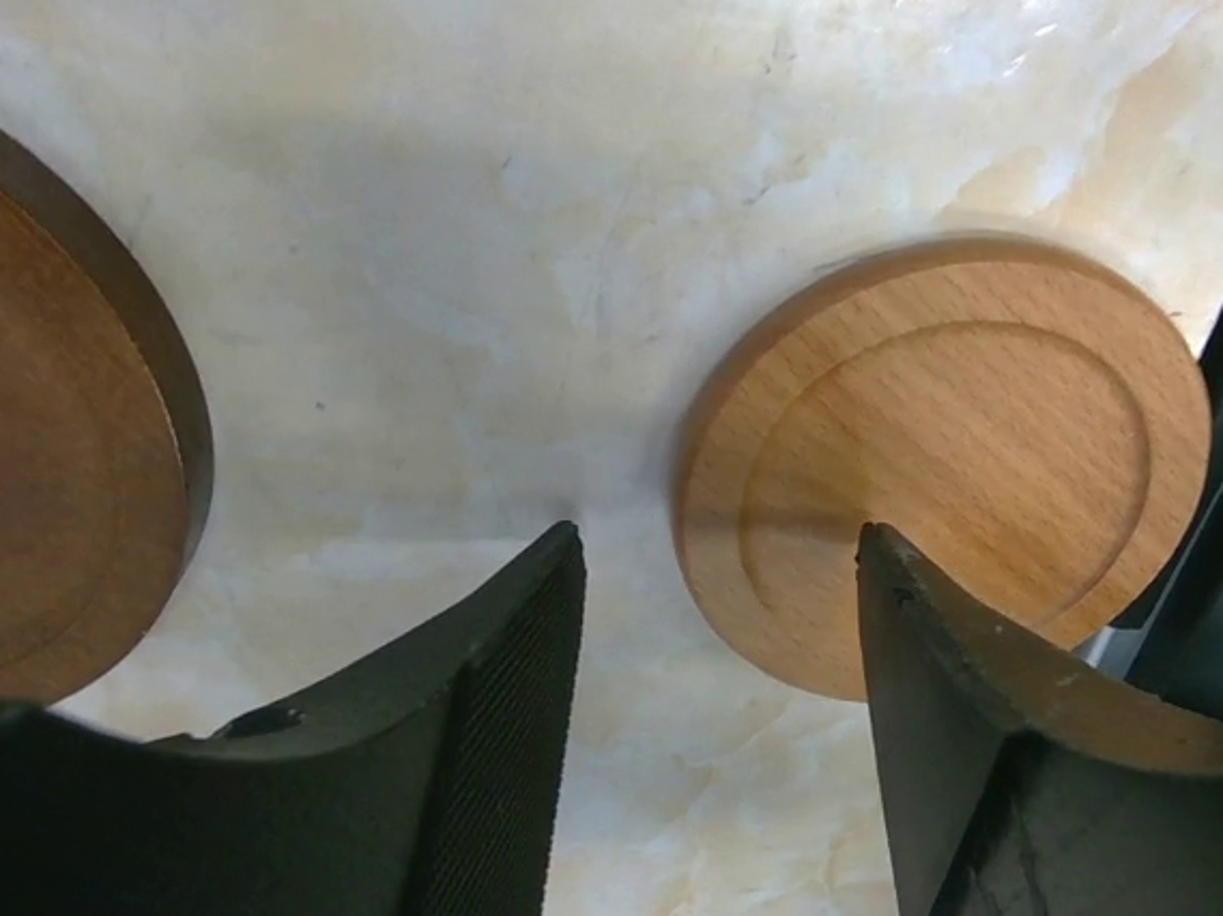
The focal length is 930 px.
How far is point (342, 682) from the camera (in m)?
0.085
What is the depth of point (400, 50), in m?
0.115
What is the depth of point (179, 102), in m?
0.115
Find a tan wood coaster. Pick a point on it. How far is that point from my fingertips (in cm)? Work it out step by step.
Where the fingertips would meet: at (720, 549), depth ≈ 14.9 cm
Tan wood coaster: at (955, 448), depth ≈ 14.9 cm
Ahead = object depth − fingertip depth = 14.9 − 14.9 = 0.0 cm
Right of the fingertips ≈ 3.8 cm
Down from the fingertips ≈ -1.6 cm
Straight-line distance = √(ahead² + right² + down²) = √(0.0² + 3.8² + (-1.6)²) = 4.1 cm
